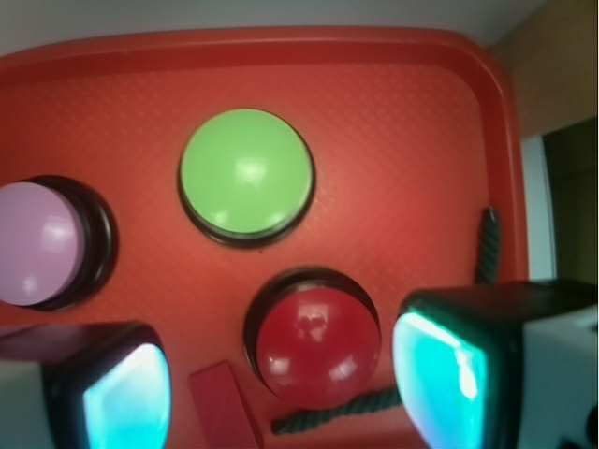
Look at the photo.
Question: Would a 6 inches slot accommodate the green button at (x=246, y=163) widthwise?
Answer: Yep

Question: how far apart the green button at (x=246, y=163) and the red tray at (x=402, y=112)
Round it.
Answer: 5 inches

Question: I want the one farther from the camera, the green button at (x=246, y=163) or the red tray at (x=402, y=112).
Answer: The red tray

